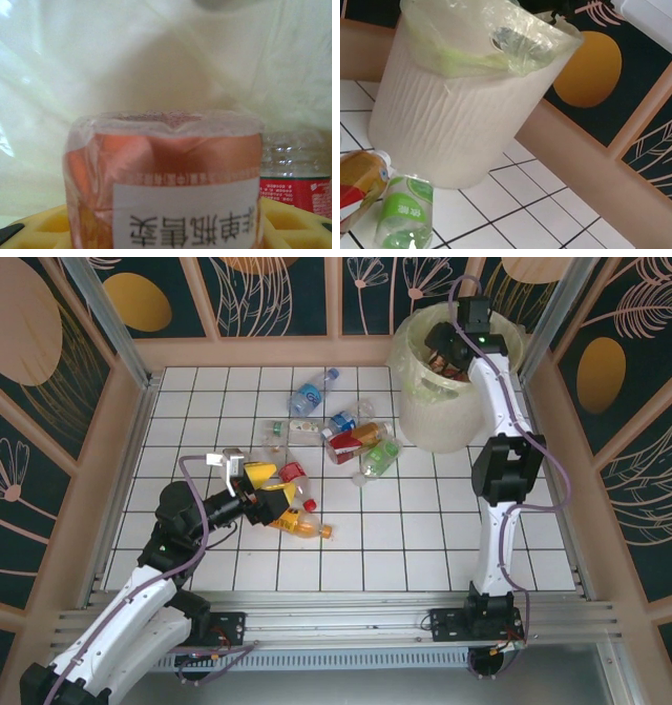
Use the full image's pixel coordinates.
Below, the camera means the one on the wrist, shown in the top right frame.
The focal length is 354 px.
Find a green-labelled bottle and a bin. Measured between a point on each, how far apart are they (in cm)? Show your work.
Green-labelled bottle: pixel (406, 220), depth ~ 39.5 cm
Bin: pixel (451, 122), depth ~ 47.1 cm
Difference across the image ~ 12.1 cm
Depth difference = 47.1 - 39.5 = 7.6 cm
Distance = sqrt(difference across the image**2 + depth difference**2) = sqrt(12.1**2 + 7.6**2) = 14.3 cm
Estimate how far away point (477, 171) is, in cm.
57.2
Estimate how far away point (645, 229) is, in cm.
80.4
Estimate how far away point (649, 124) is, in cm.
77.3
